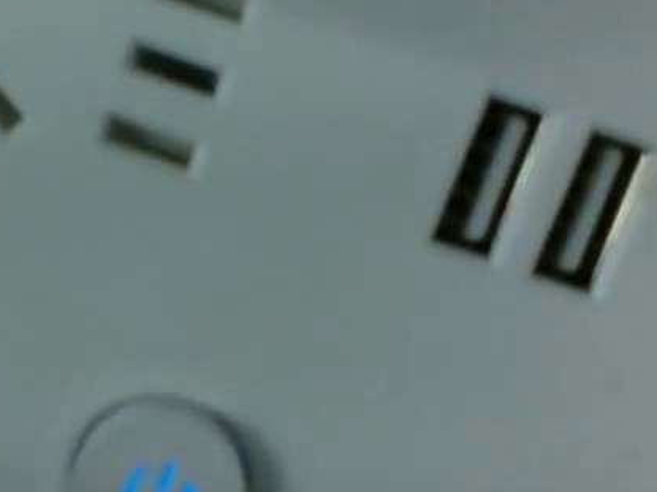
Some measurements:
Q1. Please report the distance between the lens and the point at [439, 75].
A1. 0.124 m.

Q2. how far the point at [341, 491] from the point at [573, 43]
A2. 0.044 m.

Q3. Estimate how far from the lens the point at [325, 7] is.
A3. 0.122 m.

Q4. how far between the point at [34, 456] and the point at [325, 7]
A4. 0.047 m.

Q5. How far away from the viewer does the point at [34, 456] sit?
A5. 0.127 m.

